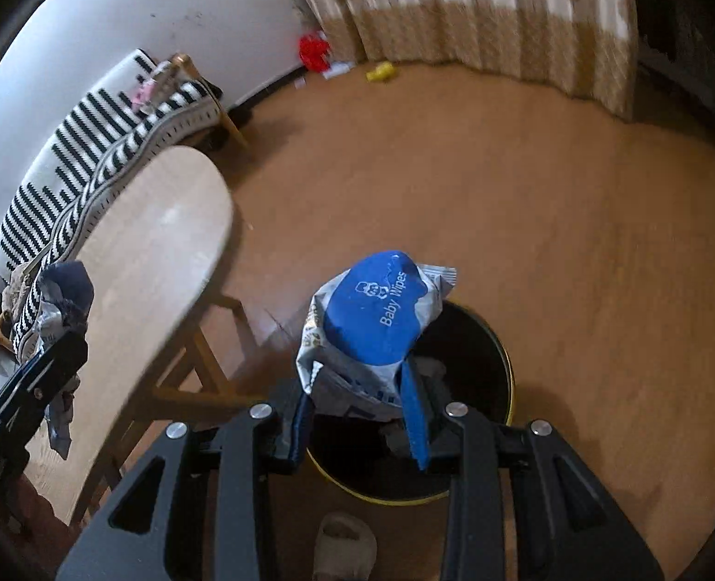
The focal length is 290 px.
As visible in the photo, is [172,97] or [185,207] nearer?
[185,207]

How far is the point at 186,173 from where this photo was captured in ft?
0.92

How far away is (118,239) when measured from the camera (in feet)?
0.94

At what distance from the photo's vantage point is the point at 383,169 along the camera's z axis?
84.5 centimetres

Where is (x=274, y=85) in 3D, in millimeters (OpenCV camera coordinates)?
(-619, -1514, 1626)

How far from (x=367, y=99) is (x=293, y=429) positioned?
146.4 cm

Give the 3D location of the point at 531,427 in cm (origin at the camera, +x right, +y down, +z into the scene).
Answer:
(5.0, 3.9, 6.3)

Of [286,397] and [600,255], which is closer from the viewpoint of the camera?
[286,397]

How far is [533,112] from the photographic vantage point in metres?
0.79

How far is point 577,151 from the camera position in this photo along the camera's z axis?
64.7 cm

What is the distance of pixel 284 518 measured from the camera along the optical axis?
1.441ft

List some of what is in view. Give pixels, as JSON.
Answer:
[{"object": "striped sofa", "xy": [80, 161]}, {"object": "dark round bin", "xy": [478, 379]}]

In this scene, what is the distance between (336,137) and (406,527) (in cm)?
126.0

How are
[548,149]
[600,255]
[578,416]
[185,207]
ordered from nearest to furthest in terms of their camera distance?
[185,207] < [578,416] < [600,255] < [548,149]

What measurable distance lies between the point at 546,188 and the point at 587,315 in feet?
1.25

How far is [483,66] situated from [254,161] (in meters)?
1.26

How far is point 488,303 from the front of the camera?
543 millimetres

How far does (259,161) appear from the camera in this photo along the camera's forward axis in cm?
115.6
